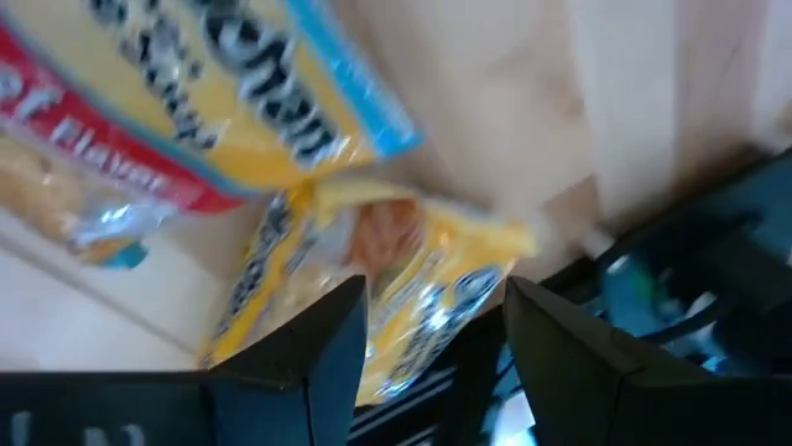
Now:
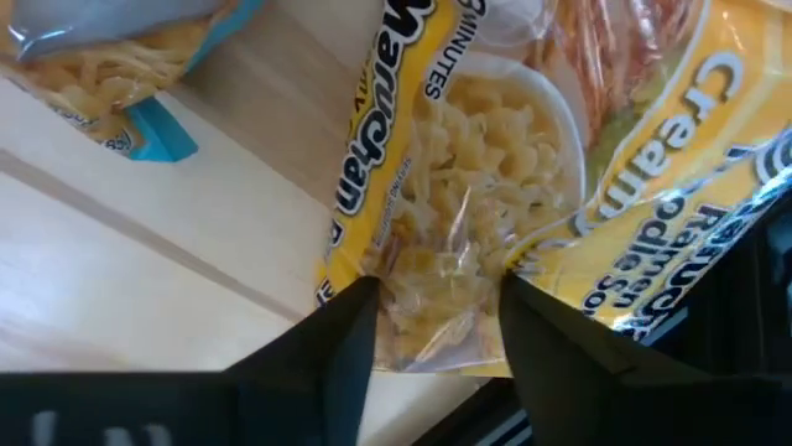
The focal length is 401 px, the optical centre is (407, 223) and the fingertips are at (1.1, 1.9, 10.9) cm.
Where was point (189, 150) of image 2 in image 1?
[139, 260]
